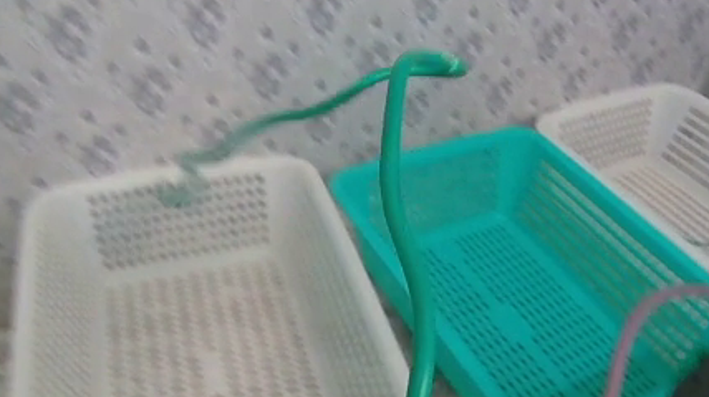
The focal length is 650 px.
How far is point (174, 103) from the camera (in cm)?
63.6
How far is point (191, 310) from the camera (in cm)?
62.5
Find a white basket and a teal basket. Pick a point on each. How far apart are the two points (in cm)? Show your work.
White basket: at (207, 351), depth ≈ 59.1 cm
Teal basket: at (542, 260), depth ≈ 72.7 cm
Difference across the image ≈ 34.3 cm
Depth difference = 72.7 - 59.1 = 13.6 cm
Straight-line distance = sqrt(difference across the image^2 + depth difference^2) = sqrt(34.3^2 + 13.6^2) = 36.9 cm
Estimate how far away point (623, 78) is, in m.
0.881
